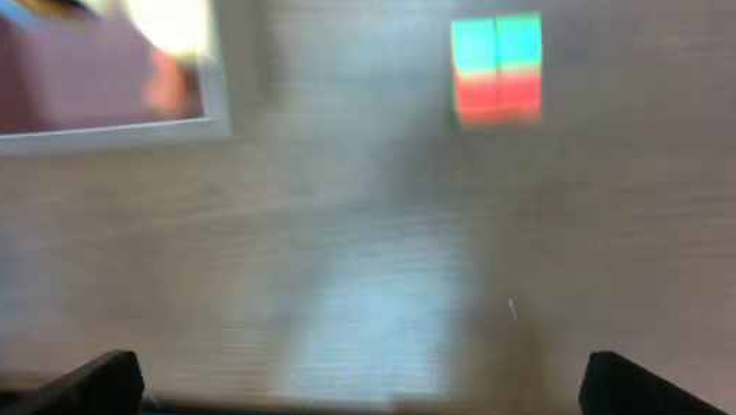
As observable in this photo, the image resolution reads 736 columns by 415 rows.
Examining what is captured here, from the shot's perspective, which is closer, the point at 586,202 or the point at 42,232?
the point at 586,202

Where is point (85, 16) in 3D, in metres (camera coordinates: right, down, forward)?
(-0.209, -0.141, 0.334)

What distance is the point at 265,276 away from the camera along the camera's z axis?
0.377 meters

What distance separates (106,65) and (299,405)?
32.2 cm

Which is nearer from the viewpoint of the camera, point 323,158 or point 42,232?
point 323,158

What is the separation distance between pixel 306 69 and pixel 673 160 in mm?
259

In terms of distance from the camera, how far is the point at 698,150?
0.313m

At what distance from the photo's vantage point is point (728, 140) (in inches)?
12.18

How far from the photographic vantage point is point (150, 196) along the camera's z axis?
36.8 centimetres

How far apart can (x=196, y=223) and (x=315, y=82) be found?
15.0cm

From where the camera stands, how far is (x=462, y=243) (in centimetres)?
35.0

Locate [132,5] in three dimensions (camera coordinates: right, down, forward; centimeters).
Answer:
(-14.3, -12.3, 27.6)

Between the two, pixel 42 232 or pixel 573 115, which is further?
pixel 42 232

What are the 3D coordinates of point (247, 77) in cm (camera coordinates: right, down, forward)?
(-8.7, -9.3, 33.2)

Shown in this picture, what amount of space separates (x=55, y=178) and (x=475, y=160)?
1.107 feet

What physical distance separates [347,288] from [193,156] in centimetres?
15.8

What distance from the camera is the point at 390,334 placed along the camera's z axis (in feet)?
1.241

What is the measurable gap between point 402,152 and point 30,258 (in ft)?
1.115

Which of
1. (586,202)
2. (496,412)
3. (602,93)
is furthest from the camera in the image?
(496,412)

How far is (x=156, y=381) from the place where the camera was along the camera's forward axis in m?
0.419

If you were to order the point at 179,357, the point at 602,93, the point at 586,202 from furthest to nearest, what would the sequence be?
the point at 179,357
the point at 586,202
the point at 602,93

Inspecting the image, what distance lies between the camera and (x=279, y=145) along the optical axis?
1.129 feet

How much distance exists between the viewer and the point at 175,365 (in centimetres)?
41.2
